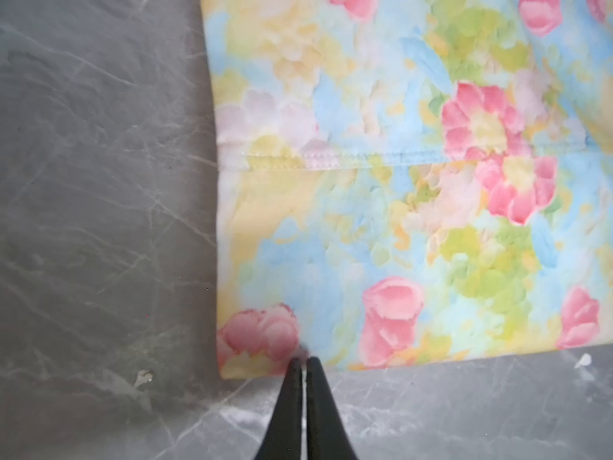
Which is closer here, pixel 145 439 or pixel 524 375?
pixel 145 439

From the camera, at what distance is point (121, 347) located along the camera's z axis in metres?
0.109

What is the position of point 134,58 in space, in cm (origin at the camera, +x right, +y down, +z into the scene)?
(-7.4, -6.9, 10.9)

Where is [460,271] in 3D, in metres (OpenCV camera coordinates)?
(0.067, 0.017, 0.112)

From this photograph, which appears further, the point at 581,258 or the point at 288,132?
the point at 581,258

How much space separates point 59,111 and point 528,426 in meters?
0.280

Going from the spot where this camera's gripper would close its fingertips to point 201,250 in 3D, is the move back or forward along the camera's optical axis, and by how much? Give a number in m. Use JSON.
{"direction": "forward", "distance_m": 0.020}

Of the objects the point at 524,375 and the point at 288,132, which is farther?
the point at 524,375

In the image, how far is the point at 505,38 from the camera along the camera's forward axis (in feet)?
0.389

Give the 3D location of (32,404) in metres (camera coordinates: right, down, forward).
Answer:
(-0.109, 0.065, 0.103)

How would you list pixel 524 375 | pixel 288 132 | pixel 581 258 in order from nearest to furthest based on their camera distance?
pixel 288 132, pixel 581 258, pixel 524 375

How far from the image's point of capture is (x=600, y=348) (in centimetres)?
16.3

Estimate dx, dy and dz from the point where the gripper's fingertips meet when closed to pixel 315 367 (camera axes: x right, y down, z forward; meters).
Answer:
(0.004, -0.007, -0.009)

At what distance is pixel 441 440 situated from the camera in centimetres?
14.0

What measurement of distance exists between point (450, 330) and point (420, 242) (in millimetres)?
40

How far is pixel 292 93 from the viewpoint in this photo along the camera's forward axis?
10.2 centimetres

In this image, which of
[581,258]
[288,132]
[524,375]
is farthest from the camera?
[524,375]

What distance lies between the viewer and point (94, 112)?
106mm

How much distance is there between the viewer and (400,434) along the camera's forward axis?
0.444 ft

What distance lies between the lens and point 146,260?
0.111 meters

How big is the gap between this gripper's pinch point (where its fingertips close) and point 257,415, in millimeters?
45

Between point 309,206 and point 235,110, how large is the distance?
0.152ft

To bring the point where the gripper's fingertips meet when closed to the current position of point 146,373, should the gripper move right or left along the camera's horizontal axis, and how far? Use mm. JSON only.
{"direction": "left", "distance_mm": 67}

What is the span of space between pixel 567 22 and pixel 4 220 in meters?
0.269

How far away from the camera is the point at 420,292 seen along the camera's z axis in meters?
0.110

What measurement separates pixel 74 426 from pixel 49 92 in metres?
0.127

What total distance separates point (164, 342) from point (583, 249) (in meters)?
0.194
